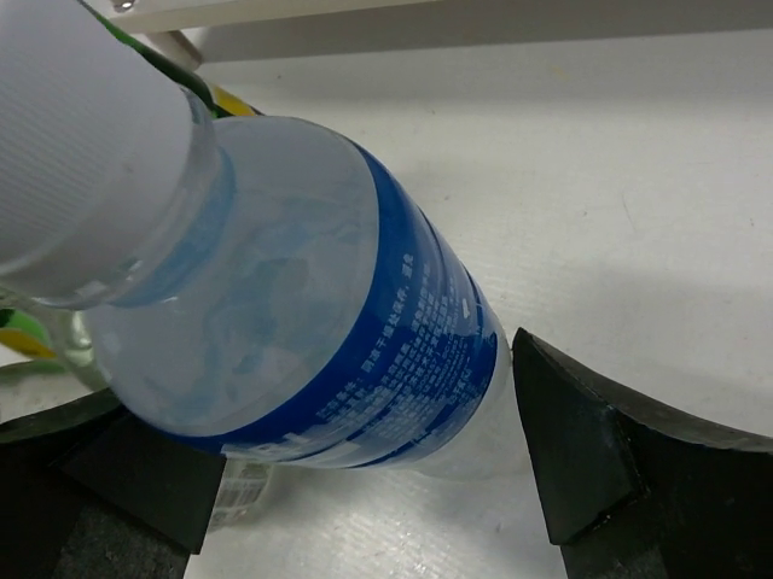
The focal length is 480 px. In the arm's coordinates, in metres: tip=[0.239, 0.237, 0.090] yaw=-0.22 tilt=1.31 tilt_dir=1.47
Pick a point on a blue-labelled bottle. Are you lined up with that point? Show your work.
Blue-labelled bottle: pixel (283, 314)
Going straight down, the gripper lands at: (457, 394)
Gap right in the picture ≈ 0.021 m (measured parallel to the ground, though from here the point appears left of the landing spot)
Gap up in the picture ≈ -0.019 m (measured parallel to the ground, though from here the point appears above the landing spot)
Picture right, in the arm's axes = (cos(yaw), sin(yaw)) = (cos(-0.22), sin(-0.22)) = (0.976, -0.218)
Picture up, in the arm's axes = (-sin(yaw), cos(yaw)) = (0.218, 0.976)
Move = gap right · picture right + gap up · picture up = 0.021 · (0.976, -0.218) + (-0.019) · (0.218, 0.976) = (0.016, -0.023) m
Goal = tip + move = (0.239, 0.237) + (0.016, -0.023) = (0.255, 0.214) m
Length of the move = √(0.016² + (-0.023)²) = 0.028 m
Lined up (within 0.02 m)? 0.028 ≥ 0.02, so no
